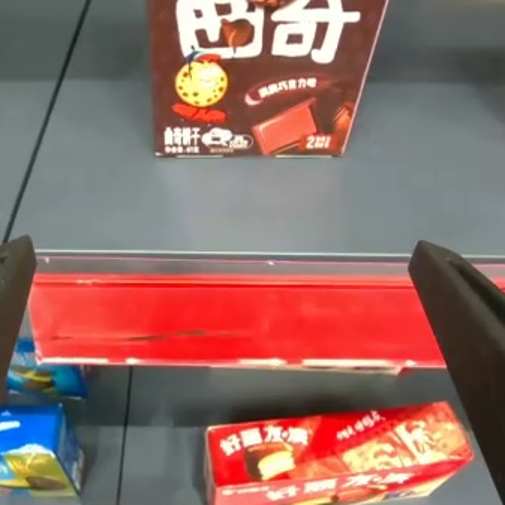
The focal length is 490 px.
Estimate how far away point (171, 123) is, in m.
0.222
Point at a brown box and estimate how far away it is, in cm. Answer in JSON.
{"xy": [261, 60], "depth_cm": 19.9}
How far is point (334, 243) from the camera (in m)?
0.203
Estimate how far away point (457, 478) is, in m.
0.532
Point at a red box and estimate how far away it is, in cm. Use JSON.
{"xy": [291, 465], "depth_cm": 44.1}
